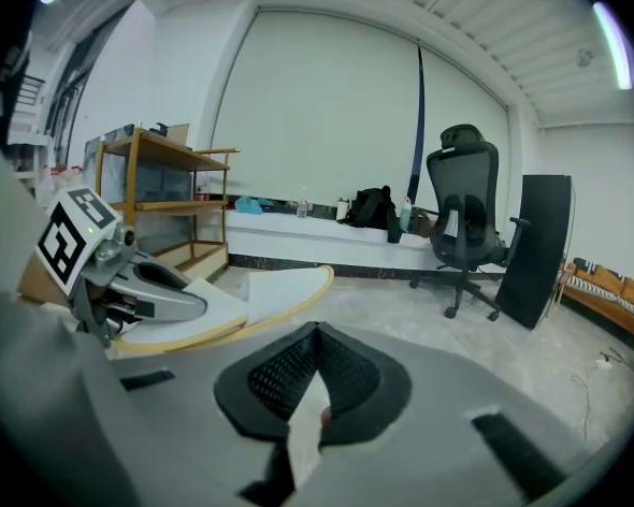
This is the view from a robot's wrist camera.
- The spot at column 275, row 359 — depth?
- 7.0 cm
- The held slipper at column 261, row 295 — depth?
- 19.3 cm
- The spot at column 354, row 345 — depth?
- 7.8 cm
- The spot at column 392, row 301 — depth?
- 96.3 cm
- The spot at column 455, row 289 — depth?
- 119.7 cm
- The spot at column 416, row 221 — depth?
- 121.9 cm
